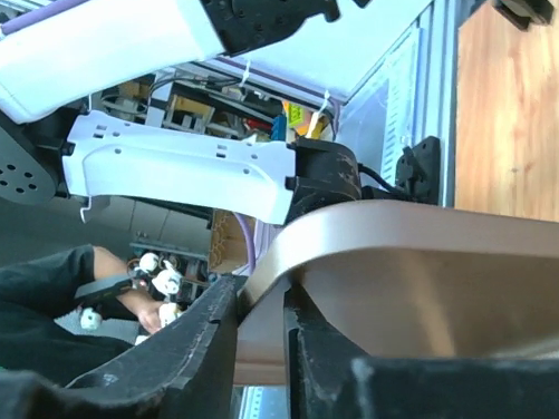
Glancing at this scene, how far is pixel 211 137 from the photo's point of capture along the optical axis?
43.7cm

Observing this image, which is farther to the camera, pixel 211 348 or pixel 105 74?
pixel 105 74

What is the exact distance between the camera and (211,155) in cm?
42.4

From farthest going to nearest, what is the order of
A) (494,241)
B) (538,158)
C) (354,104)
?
(354,104), (538,158), (494,241)

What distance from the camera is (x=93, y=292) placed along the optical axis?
108.2cm

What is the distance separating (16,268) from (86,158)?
819 mm

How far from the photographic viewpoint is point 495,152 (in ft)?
1.356

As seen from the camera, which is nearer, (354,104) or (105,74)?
(105,74)

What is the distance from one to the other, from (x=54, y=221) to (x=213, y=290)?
4184 millimetres

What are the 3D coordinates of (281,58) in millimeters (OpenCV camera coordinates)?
(3, -234, 755)

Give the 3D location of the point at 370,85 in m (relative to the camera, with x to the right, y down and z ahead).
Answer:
(0.137, -0.185, 0.724)

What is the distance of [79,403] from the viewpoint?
4.3 cm

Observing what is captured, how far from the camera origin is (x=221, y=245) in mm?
890

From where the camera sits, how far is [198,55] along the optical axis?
31.9 cm

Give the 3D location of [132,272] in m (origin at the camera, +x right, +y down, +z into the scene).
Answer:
(-0.335, 0.144, 1.082)

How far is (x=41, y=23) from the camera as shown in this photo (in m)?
0.332

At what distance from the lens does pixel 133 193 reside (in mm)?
428

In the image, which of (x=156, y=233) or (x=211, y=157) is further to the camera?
(x=156, y=233)

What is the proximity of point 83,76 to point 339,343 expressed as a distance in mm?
315

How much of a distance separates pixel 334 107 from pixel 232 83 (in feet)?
0.564

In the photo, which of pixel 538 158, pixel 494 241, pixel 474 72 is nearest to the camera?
pixel 494 241

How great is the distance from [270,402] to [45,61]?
23.95 inches

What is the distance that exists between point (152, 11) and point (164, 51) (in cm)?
2.7
